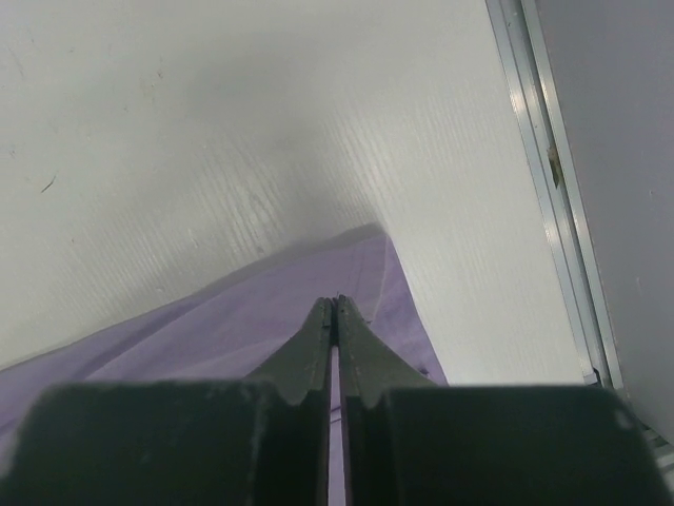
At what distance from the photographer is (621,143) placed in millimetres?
242

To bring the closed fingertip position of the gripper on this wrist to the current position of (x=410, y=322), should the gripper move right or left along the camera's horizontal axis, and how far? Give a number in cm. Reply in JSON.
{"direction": "right", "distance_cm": 5.0}

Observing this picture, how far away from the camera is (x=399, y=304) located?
0.953ft

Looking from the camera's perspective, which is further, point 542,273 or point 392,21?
point 542,273

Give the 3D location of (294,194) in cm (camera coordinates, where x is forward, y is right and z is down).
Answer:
(26.5, -3.1, -4.2)

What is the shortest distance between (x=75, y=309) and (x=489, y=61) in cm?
31.6

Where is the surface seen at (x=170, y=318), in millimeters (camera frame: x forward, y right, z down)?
(275, -116, 40)

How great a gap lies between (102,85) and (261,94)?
94 millimetres

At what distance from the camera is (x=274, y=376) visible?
8.0cm

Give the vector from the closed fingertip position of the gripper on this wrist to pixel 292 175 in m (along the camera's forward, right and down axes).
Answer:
(0.113, -0.030, -0.071)

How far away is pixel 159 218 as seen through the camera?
261mm

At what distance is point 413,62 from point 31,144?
9.48 inches

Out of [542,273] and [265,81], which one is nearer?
[265,81]

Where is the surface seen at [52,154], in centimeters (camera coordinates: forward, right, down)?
(24.6, -17.8, -6.5)

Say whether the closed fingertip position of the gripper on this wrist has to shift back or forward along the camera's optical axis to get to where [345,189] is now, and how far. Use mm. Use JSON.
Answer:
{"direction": "forward", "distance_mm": 118}

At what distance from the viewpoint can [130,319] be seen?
0.904 feet

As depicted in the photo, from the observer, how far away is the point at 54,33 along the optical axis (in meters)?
0.23

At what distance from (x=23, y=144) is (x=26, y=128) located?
0.034ft

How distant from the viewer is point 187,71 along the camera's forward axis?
0.24 m

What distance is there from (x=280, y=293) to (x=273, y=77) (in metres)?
0.14

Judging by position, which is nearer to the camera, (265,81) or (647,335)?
(265,81)

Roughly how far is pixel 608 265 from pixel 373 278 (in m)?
0.18

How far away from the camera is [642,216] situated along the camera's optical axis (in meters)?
0.25

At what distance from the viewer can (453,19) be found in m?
0.25

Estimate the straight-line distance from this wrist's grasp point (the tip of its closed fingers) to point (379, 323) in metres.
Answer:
0.15
